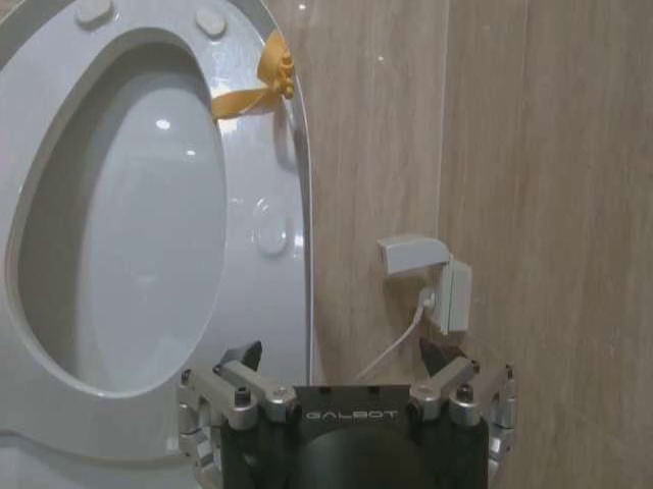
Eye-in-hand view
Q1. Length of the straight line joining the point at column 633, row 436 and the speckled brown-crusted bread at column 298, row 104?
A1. I'd need a view that shows the speckled brown-crusted bread, and this one doesn't.

